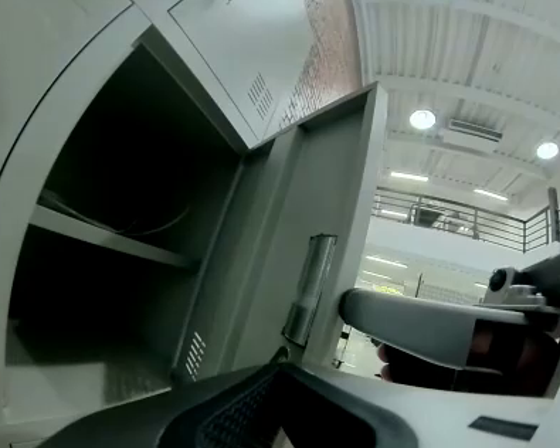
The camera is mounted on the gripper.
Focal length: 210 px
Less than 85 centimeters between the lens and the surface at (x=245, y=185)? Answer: yes
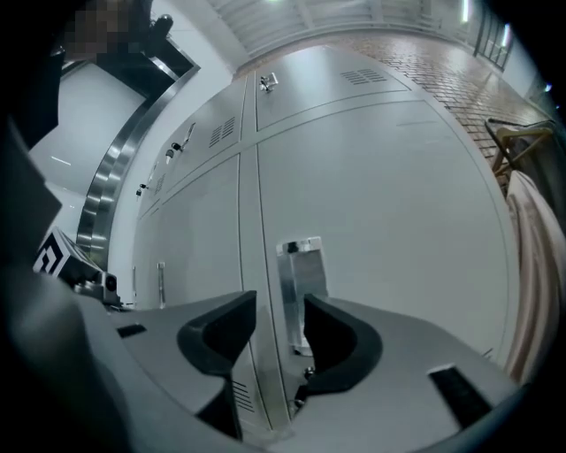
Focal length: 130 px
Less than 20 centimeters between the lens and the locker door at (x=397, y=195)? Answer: yes
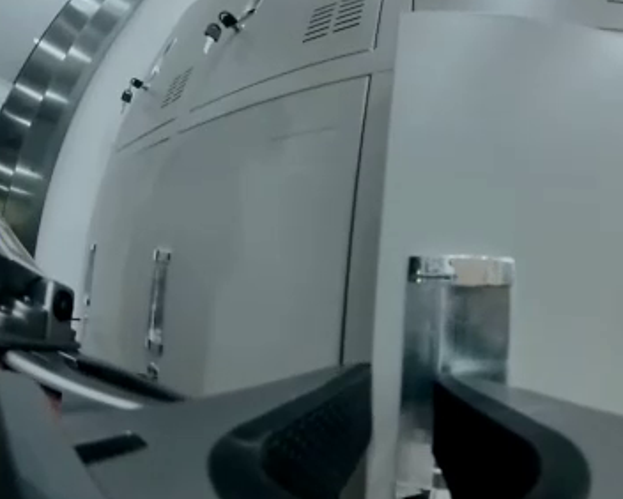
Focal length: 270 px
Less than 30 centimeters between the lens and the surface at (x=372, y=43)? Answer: yes
